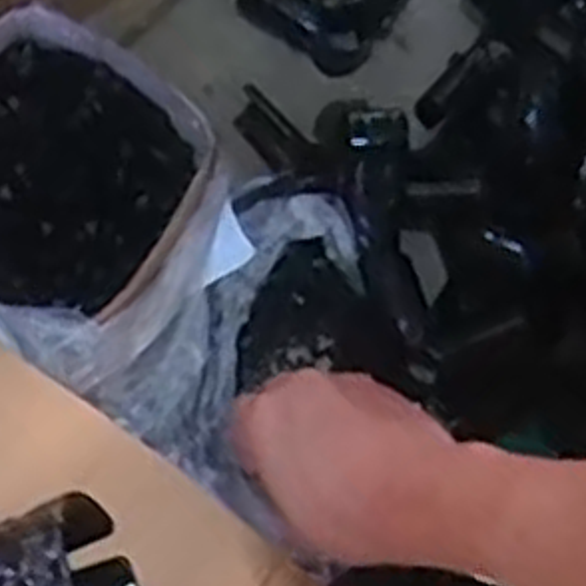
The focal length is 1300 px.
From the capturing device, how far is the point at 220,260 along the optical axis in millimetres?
683

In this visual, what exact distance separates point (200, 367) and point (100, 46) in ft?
0.590

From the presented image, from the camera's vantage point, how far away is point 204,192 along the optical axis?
68.7 cm

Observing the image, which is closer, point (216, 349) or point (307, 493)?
point (307, 493)

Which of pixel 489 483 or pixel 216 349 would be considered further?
pixel 216 349

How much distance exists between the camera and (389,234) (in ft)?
2.384

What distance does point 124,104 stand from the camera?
0.713 meters

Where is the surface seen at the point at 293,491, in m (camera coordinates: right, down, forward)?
(0.000, 0.087, 0.577)

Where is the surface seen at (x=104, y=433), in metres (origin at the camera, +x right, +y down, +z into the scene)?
(-0.087, 0.065, 0.596)

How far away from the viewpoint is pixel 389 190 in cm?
72.4

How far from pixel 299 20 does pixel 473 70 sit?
106 millimetres

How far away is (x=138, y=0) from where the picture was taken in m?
0.800

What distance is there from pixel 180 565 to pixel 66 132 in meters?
0.261

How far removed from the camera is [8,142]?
706 mm

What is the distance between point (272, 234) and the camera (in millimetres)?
712

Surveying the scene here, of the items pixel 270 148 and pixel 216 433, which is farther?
pixel 270 148

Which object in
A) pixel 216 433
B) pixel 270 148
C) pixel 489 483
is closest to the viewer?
pixel 489 483

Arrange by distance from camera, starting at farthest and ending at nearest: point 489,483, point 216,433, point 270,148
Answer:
1. point 270,148
2. point 216,433
3. point 489,483

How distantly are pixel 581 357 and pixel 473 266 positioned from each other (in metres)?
0.079

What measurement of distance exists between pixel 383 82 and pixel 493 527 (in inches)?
14.94

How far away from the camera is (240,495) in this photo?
26.30 inches

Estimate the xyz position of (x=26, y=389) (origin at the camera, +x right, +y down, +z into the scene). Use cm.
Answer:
(-12.3, 4.5, 59.3)

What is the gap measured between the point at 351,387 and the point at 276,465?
0.056 m
